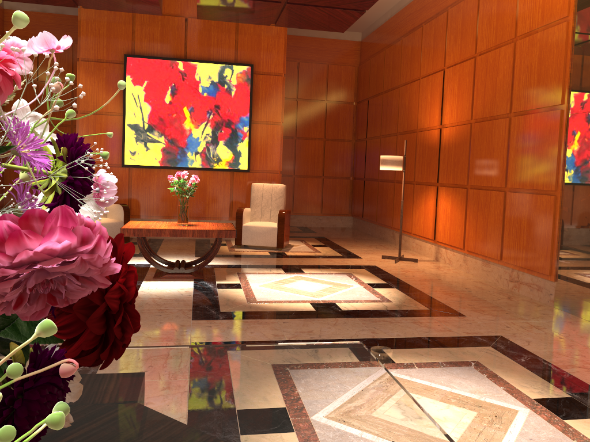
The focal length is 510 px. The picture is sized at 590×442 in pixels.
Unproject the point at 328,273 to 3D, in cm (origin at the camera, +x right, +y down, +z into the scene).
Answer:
(39, 85, 598)

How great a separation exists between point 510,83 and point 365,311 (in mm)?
3014

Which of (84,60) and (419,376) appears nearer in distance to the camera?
(419,376)

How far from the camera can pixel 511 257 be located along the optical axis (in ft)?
17.7

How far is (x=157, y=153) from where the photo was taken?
8.04 meters

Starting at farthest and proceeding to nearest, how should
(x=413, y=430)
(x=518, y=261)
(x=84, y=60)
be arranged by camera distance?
(x=84, y=60) → (x=518, y=261) → (x=413, y=430)

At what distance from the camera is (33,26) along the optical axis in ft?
31.7

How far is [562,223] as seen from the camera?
4.70 metres

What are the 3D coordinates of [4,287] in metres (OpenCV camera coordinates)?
(-0.17, 0.05, 0.31)

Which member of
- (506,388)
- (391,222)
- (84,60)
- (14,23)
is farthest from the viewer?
(391,222)

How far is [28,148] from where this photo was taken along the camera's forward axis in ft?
1.43

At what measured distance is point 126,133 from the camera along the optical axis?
794cm

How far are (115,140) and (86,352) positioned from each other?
26.5 ft

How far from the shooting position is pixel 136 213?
26.6 ft

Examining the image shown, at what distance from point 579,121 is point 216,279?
378 cm

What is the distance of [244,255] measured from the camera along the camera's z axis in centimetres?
698

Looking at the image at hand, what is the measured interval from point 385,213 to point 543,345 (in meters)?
5.41

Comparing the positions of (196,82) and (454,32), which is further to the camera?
(196,82)

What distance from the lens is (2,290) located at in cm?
31

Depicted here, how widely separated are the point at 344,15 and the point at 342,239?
152 inches

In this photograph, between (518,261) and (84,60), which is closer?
(518,261)

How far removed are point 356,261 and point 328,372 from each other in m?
5.80

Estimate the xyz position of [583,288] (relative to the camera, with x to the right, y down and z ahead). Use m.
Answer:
(2.50, 0.76, 4.42)
